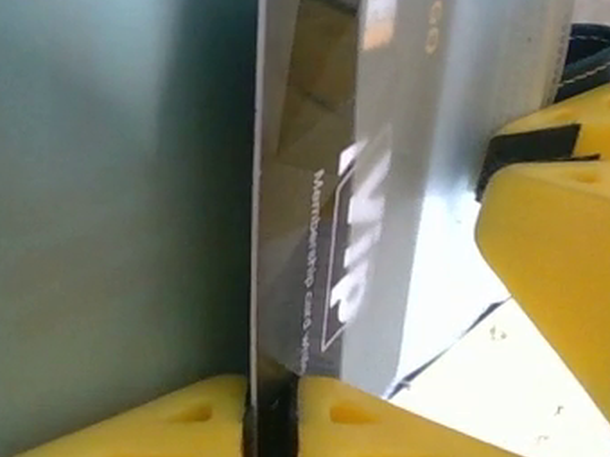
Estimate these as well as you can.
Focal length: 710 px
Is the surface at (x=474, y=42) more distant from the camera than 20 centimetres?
no
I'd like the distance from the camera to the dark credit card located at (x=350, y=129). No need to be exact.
9 centimetres
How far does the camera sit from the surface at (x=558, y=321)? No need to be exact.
11 centimetres
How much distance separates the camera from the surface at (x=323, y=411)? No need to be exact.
8 centimetres
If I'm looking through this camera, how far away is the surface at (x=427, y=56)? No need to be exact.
10 centimetres
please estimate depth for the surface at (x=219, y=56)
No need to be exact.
8 centimetres
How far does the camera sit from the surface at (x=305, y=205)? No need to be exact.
8 centimetres
